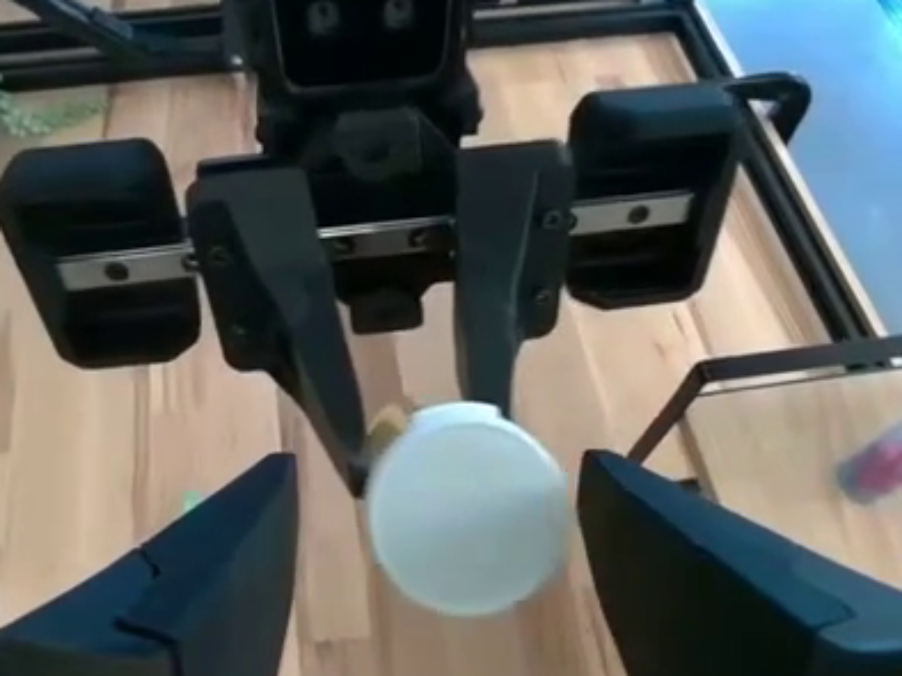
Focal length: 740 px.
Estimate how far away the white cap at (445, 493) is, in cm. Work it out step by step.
Real span: about 2.7 cm
Endpoints: (394, 441), (539, 587)
Apparent span = sqrt((539 - 394)^2 + (587 - 441)^2) = 206 px
Distance = focal length * real span / apparent span = 740 * 2.7 / 206 = 9.7 cm
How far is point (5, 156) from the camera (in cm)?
62.5
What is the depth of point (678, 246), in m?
0.183
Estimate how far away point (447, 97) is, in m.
0.181
